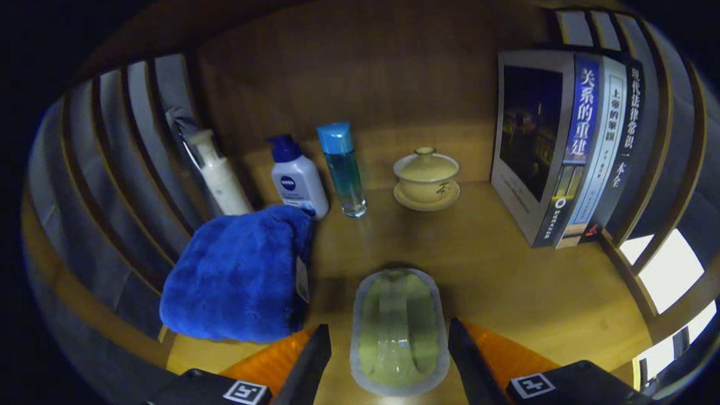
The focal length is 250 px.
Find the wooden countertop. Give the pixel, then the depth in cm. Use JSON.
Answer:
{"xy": [519, 281], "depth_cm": 20.1}

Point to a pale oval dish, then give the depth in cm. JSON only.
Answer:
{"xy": [399, 332], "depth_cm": 14.4}

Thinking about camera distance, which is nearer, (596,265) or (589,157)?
(589,157)

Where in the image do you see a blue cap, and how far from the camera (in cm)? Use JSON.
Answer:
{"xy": [284, 150], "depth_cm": 29.5}

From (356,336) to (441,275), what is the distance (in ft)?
0.375

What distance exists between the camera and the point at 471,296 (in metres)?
0.203

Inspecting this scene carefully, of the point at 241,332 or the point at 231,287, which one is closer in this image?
the point at 241,332

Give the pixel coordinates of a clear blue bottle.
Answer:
(343, 170)

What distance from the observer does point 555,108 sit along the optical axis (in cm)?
16.0

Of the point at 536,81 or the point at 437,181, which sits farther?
the point at 437,181

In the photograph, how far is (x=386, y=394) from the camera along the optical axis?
0.124m

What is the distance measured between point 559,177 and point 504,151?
133 millimetres

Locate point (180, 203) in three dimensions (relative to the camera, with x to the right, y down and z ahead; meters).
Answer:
(-0.238, -0.007, 0.273)

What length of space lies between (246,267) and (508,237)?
0.284 m

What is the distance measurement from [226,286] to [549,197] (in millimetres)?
319

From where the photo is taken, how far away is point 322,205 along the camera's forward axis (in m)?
0.345

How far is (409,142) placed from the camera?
34.9 centimetres

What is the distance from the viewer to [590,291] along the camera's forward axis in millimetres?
159

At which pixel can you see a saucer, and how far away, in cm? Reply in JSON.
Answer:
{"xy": [426, 207], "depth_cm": 31.6}

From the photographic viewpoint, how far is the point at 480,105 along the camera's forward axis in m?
0.299

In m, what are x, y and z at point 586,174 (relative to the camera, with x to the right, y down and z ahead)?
(0.203, -0.038, 0.160)

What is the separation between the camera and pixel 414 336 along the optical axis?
0.142 metres

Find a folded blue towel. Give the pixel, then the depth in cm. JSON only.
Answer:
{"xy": [235, 274], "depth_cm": 20.6}
